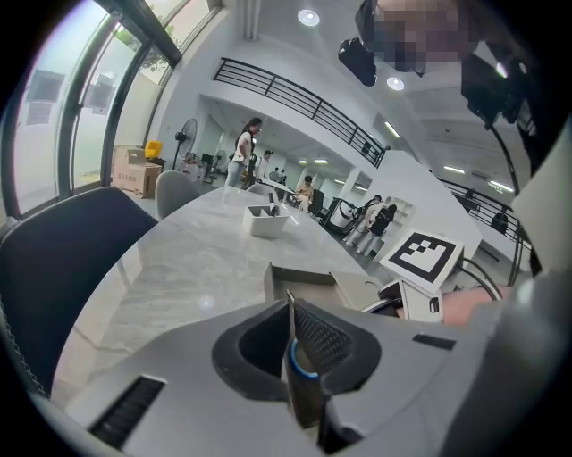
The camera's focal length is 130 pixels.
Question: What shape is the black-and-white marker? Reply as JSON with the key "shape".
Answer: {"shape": "square"}

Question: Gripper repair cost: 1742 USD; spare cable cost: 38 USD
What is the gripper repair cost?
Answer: The gripper repair costs 1742 USD.

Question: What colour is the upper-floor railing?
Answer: Black

Question: Who is nearer to the camera, point [197, 178] or point [370, 295]?
Answer: Point [370, 295]

Question: Which is nearer to the camera, would you say: point [331, 213] or point [346, 166]?
Answer: Point [331, 213]

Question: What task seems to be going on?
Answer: Handling items at a table with a gripper

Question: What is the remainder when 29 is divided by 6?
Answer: The remainder is 5.

Question: is the white container near [264, 219] more distant from the lens than point [340, 262]
Write 1 for yes and 0 for no.
Answer: 0

Question: Who's farther from the camera here, point [330, 209] or point [224, 153]?
Answer: Point [224, 153]

